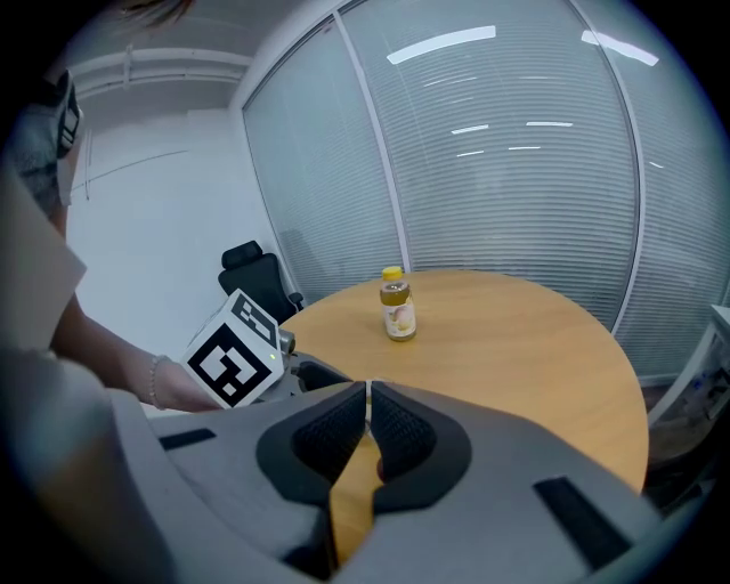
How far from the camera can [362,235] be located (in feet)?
3.004

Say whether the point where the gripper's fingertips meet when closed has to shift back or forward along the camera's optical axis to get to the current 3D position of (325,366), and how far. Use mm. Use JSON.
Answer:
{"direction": "forward", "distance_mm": 124}

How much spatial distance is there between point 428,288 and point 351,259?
555 mm

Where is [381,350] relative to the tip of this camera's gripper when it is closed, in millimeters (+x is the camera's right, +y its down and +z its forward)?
(40, 72, 278)

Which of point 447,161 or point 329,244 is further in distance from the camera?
point 329,244

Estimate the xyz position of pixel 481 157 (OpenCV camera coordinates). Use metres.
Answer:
(0.431, -0.521, 0.472)

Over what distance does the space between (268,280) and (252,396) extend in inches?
56.96

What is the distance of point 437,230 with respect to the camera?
2.316 feet

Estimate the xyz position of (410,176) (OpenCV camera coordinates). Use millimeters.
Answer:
(186, -522, 648)

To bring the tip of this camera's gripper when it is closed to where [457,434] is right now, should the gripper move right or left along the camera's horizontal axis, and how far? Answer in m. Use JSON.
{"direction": "right", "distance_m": 0.039}

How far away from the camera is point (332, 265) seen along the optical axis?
113.6 cm

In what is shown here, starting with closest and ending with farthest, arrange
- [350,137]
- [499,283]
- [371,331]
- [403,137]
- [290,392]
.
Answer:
[290,392], [371,331], [499,283], [403,137], [350,137]

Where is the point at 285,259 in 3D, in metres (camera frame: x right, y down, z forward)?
(-0.707, -0.321, 1.397)

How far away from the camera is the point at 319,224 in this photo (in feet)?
3.355

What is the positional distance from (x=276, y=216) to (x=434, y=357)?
4.718ft

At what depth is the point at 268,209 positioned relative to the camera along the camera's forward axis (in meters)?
1.211

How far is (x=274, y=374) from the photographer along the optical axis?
11.4cm

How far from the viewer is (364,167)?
0.722 m

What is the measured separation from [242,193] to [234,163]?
0.307m

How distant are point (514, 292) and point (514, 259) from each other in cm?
24.6

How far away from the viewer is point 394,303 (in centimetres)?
35.2

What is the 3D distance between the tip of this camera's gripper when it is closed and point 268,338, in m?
0.087

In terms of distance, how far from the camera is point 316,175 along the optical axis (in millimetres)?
865

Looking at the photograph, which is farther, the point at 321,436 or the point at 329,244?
the point at 329,244

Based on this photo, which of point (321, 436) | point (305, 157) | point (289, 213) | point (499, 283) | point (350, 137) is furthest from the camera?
point (289, 213)

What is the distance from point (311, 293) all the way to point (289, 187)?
2.753ft

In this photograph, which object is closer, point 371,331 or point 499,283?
point 371,331
